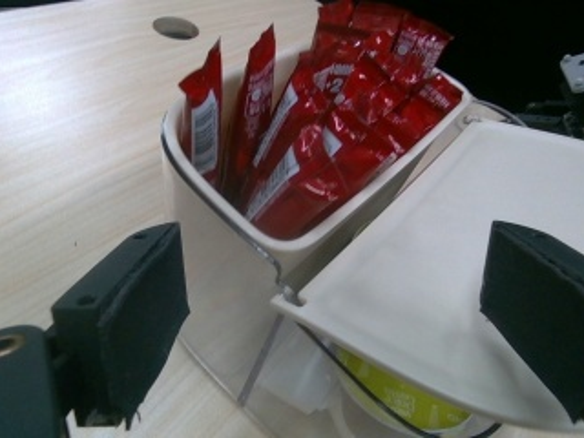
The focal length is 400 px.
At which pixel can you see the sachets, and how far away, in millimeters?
(323, 117), 135 millimeters

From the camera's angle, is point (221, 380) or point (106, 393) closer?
point (106, 393)

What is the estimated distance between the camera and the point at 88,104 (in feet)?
1.068

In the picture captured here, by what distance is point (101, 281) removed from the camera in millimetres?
69

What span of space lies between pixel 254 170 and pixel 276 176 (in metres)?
0.031

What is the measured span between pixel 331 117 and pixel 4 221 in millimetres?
220

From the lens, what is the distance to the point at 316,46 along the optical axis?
0.173 meters

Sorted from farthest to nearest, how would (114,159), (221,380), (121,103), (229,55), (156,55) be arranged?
(229,55) → (156,55) → (121,103) → (114,159) → (221,380)

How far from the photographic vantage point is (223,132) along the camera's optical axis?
0.155m

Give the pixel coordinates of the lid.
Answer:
[429, 249]

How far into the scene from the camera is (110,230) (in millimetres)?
257

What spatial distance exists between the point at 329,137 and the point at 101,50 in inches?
13.18

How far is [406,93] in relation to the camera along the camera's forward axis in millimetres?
171

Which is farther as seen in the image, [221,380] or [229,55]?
[229,55]

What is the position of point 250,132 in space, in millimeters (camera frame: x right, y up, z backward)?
(-16, 34, -155)

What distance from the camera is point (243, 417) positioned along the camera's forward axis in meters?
0.208

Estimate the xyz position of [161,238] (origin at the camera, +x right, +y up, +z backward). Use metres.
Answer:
(-0.028, -0.004, -0.086)

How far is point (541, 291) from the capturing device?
2.99 inches

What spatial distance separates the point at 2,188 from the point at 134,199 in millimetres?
81
